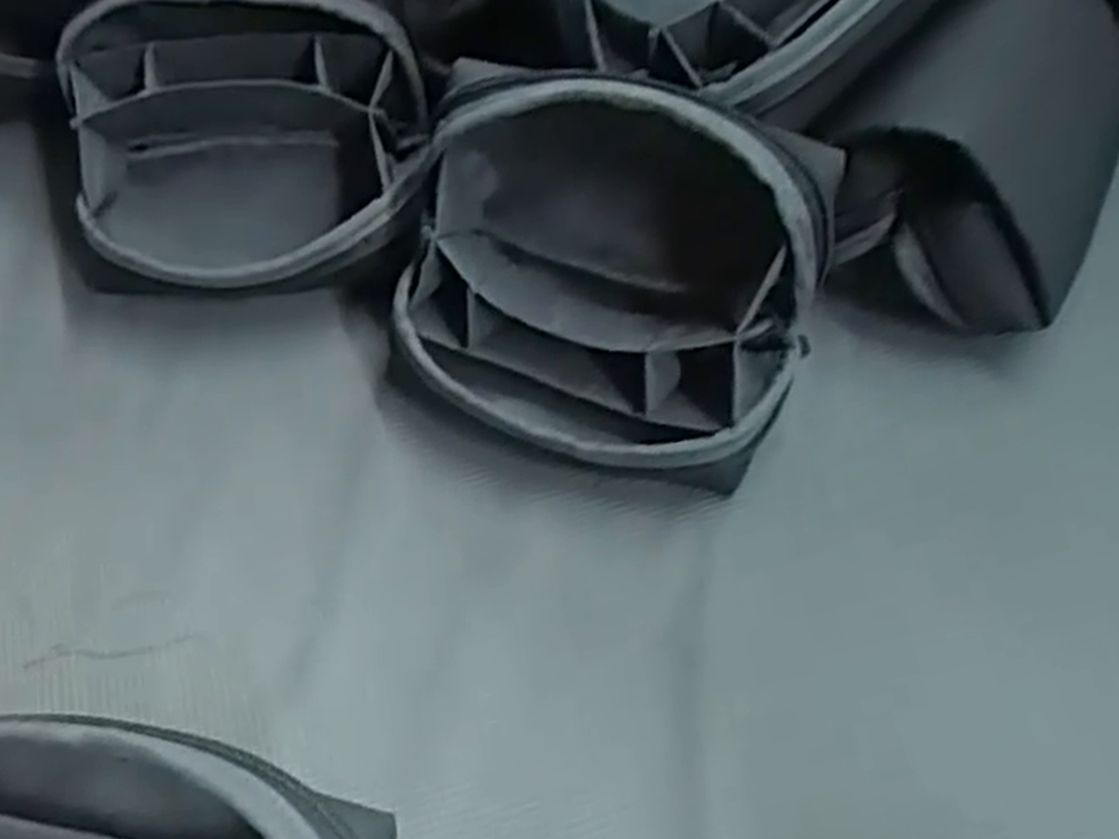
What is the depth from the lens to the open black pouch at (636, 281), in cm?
42.6
